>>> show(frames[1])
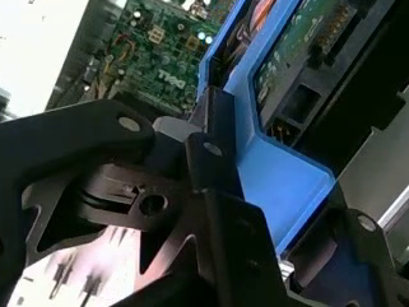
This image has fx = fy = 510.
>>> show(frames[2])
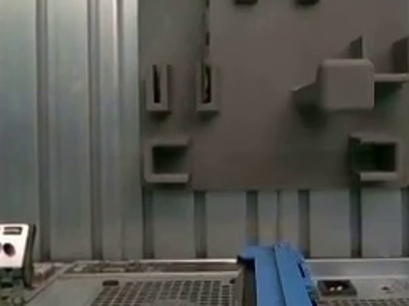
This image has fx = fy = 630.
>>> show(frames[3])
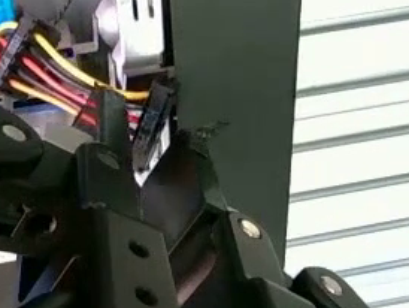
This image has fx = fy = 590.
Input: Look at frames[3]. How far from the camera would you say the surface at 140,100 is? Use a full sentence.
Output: The surface at 140,100 has a depth from the camera of 0.160 m.
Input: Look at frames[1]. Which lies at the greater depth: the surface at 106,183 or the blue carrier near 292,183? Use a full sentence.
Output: When the surface at 106,183 and the blue carrier near 292,183 are compared by camera distance, the farther is the blue carrier near 292,183.
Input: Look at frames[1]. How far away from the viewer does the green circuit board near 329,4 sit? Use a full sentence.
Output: The green circuit board near 329,4 has a depth from the camera of 0.127 m.
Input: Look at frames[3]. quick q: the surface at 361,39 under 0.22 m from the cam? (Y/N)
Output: N.
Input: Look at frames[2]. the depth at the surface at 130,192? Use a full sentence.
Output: The estimated depth of the surface at 130,192 from the camera is 0.483 m.
